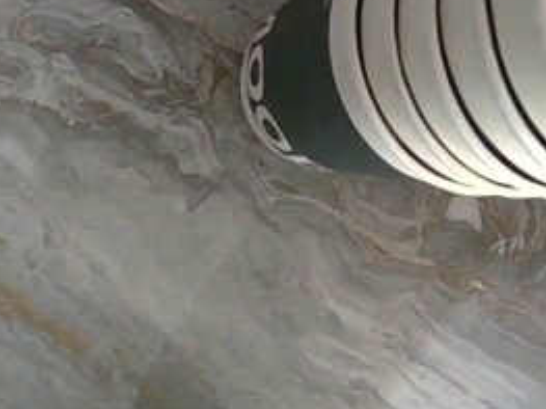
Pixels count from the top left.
Question: If you stretched a string from the spot at (241, 150) straight to the spot at (46, 23), how long would it be, in inches?
Answer: Straight line: 3.4 inches.

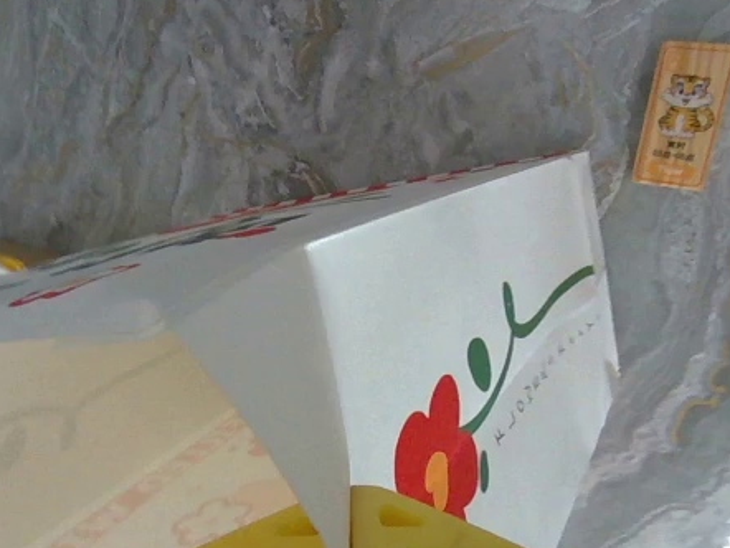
Question: If you stretched a string from the spot at (329, 486) straight to the spot at (392, 170), how long would it be, in inches?
Answer: Straight line: 10.7 inches.

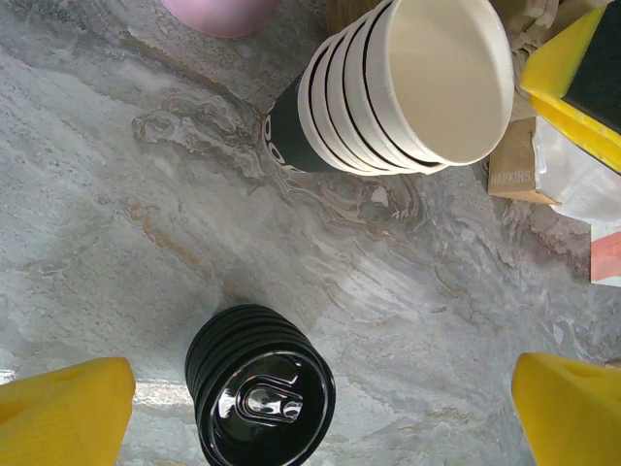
Question: If you stretched a string from the spot at (413, 298) straight to the spot at (115, 342), how long would it be, in inches?
Answer: Straight line: 11.1 inches.

